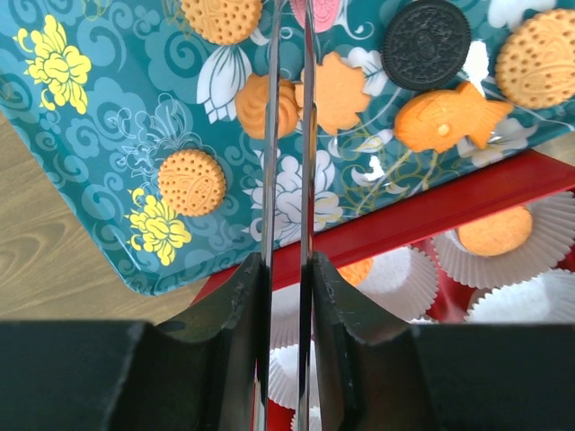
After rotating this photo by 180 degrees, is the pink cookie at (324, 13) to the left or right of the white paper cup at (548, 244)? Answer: right
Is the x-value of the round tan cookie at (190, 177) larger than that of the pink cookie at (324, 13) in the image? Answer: no
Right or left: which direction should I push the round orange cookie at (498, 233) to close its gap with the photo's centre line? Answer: left
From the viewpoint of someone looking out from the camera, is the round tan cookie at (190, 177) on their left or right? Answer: left
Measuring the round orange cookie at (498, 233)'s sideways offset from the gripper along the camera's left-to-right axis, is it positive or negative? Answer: positive
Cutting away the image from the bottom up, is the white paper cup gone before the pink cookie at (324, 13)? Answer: yes
